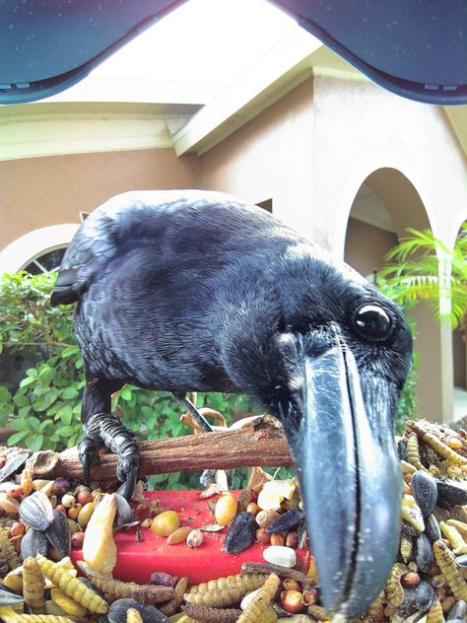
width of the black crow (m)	0.12
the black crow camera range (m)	0.28
